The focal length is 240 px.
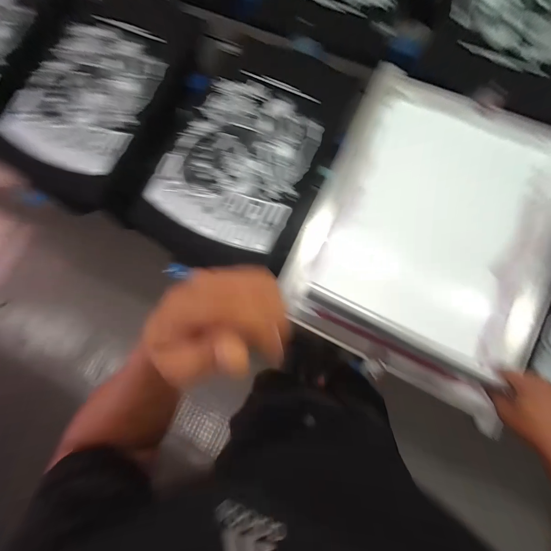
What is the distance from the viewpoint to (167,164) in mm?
629

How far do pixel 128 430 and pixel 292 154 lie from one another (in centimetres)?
65.0

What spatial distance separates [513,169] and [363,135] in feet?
1.092

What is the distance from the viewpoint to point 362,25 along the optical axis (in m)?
0.679

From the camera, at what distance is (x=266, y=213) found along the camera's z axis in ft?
2.000

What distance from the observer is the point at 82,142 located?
67.6 centimetres

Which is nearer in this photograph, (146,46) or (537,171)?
(537,171)

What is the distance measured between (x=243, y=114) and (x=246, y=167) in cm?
15.7

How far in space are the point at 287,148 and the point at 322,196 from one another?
0.173 meters

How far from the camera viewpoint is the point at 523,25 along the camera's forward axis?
622mm

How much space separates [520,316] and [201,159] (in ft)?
2.736

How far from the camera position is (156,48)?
71.1 cm

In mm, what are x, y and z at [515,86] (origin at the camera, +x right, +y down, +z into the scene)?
(552, -435, 548)

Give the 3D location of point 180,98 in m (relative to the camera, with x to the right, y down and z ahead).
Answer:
(-0.327, -0.605, 0.816)

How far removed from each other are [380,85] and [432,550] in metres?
0.814

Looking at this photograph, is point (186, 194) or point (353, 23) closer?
point (186, 194)

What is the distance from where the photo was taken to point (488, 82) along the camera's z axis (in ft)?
1.885

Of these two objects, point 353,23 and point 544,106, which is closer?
point 544,106

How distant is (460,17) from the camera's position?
65.0cm

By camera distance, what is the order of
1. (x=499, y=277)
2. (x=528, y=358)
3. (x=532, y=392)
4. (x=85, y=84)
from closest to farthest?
(x=532, y=392)
(x=528, y=358)
(x=499, y=277)
(x=85, y=84)

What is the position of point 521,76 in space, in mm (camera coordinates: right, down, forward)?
(552, -448, 536)

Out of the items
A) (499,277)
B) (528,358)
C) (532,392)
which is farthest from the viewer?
(499,277)

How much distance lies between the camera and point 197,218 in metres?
0.621
